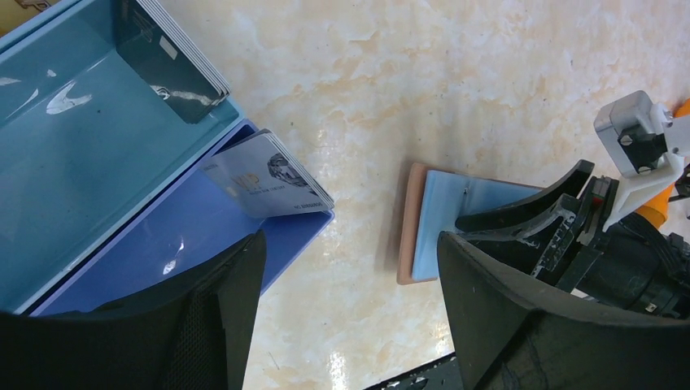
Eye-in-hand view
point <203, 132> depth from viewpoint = 8.9 inches
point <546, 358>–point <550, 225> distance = 7.8 inches
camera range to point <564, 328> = 2.4 inches
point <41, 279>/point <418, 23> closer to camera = point <41, 279>
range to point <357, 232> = 11.7 inches
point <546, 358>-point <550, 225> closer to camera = point <546, 358>
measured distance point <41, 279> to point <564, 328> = 9.9 inches
